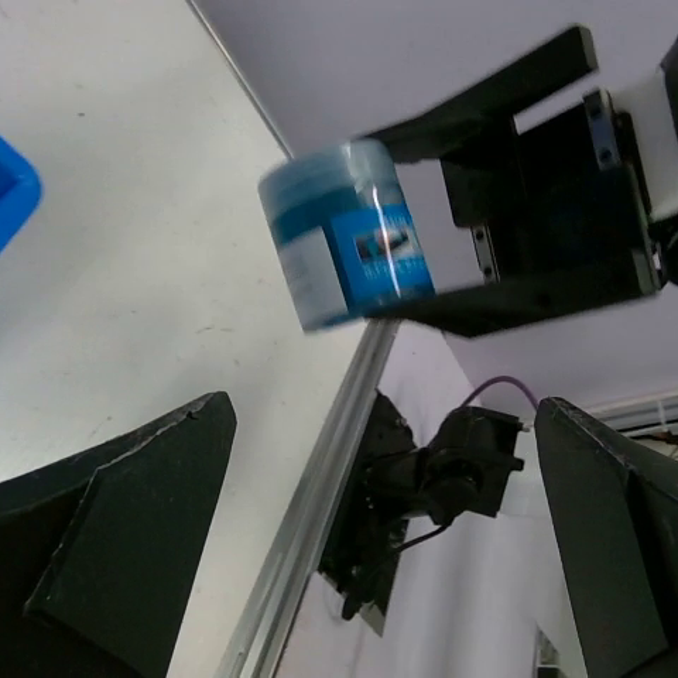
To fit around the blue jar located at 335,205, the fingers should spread 6 centimetres.
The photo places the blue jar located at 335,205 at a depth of 23 centimetres.
